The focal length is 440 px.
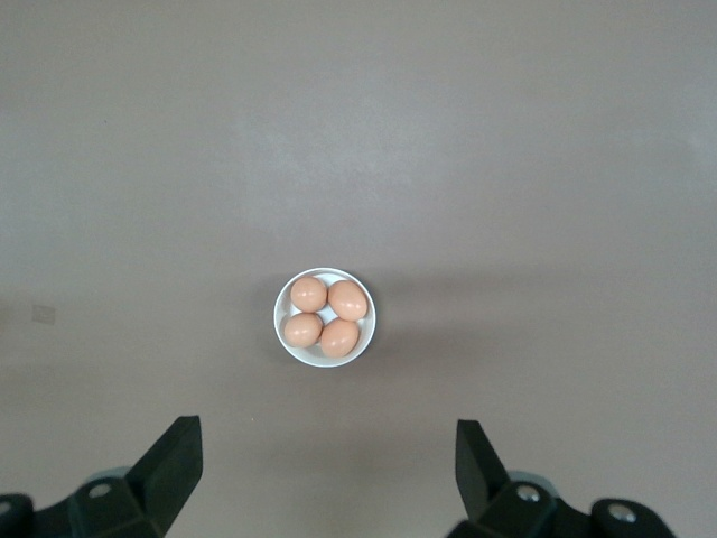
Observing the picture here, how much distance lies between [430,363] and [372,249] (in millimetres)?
166

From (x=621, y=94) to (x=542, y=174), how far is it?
0.423 feet

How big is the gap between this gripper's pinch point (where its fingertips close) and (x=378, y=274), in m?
0.387

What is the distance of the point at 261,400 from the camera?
570 millimetres

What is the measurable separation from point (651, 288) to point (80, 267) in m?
0.727

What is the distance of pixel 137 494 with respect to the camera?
0.368 ft

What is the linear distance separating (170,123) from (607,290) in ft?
1.904

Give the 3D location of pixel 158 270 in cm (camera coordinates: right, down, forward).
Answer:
(-25.7, 0.0, 54.8)

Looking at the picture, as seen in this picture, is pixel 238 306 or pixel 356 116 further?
pixel 238 306

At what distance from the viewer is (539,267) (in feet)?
1.777

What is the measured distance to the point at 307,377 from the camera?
0.565m

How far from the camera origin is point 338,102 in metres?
0.518

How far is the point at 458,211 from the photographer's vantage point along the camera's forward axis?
0.533 m

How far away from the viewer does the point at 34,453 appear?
584 millimetres

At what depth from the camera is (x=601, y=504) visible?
100mm

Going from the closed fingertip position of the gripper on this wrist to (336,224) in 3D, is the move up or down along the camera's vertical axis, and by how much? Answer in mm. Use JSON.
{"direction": "up", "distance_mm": 117}

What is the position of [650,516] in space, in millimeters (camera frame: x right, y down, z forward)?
(63, 54, 94)

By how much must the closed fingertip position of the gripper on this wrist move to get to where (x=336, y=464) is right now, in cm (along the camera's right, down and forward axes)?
(-2.2, 20.1, 41.8)

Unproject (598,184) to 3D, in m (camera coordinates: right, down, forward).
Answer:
(0.291, -0.106, 0.527)

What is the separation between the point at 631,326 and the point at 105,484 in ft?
1.979

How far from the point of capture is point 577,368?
0.558 metres

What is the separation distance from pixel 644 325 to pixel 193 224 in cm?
58.6

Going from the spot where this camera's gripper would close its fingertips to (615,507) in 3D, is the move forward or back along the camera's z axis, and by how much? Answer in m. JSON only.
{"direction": "back", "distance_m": 0.067}

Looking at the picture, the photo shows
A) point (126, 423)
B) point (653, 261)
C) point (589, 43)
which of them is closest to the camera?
point (589, 43)

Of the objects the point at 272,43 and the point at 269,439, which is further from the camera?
the point at 269,439

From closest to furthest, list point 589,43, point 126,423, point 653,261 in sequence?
point 589,43 < point 653,261 < point 126,423

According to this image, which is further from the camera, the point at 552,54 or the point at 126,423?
the point at 126,423
